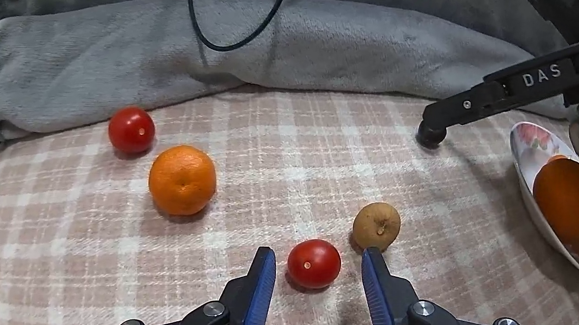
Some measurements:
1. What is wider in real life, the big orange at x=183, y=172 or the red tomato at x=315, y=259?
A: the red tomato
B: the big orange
B
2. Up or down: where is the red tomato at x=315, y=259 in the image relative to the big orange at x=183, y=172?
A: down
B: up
A
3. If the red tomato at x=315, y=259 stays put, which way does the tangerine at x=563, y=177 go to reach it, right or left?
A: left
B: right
A
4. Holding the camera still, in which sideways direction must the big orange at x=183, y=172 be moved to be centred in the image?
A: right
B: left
A
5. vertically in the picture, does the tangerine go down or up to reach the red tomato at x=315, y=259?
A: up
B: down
B
